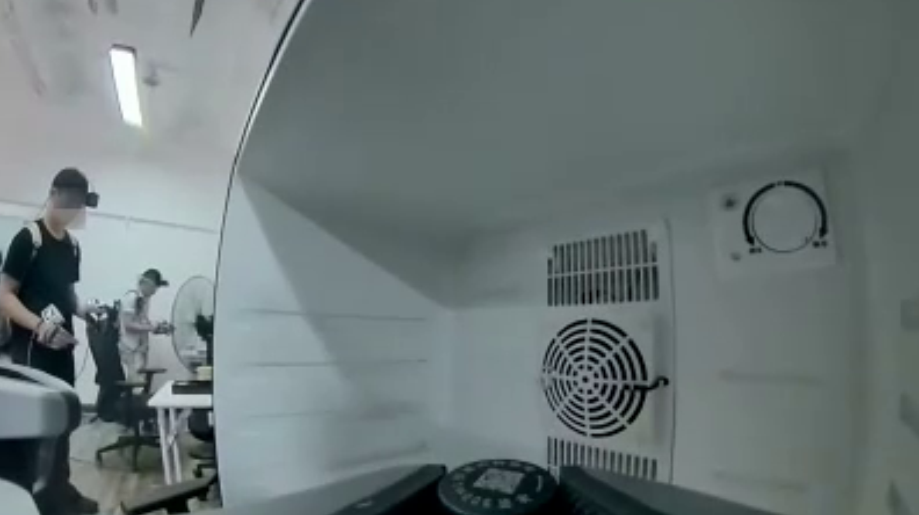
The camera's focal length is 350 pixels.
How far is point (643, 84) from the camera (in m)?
0.127
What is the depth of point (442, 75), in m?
0.135
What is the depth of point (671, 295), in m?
0.211
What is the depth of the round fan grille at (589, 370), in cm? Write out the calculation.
Actual size ≈ 9.0 cm
Opposite edges: (559, 327), (630, 430)
Size in pixels = √((630 - 559)² + (430 - 327)²) = 125 px
Depth = focal length · actual size / size in pixels = 350 · 9.0 / 125 = 25.2 cm
